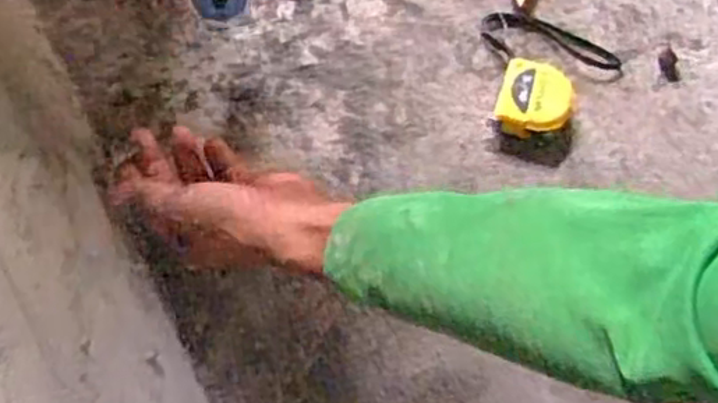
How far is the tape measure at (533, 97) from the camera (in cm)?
67.5
